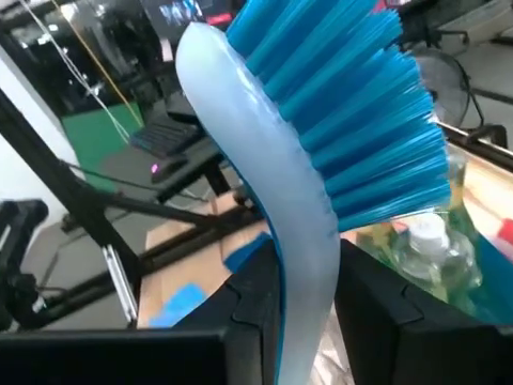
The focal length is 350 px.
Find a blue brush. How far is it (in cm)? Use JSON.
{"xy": [309, 99], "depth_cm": 7.4}
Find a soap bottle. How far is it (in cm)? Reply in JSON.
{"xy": [433, 250], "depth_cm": 26.9}
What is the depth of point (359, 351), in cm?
7.8
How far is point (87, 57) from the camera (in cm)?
324.1
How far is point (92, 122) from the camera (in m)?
3.207
